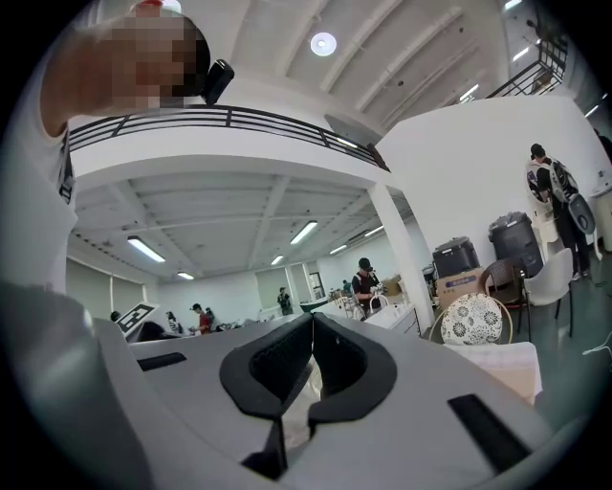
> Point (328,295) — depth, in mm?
4857 mm
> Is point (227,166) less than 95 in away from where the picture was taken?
yes
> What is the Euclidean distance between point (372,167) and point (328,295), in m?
4.113 m
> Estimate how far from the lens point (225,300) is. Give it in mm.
4491 mm
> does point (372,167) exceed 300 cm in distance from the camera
no
